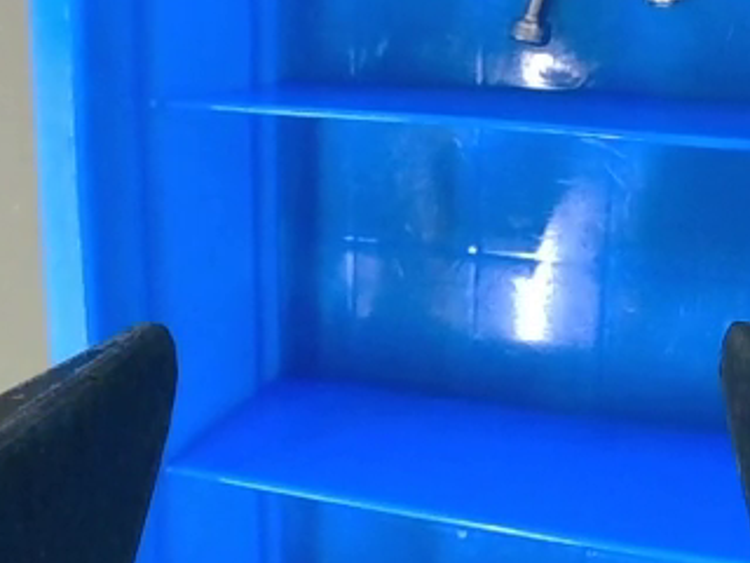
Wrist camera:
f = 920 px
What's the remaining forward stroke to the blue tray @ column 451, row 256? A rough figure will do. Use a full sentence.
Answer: Measured along the approach axis, the fingertips are short of the blue tray @ column 451, row 256 by 0.07 m.
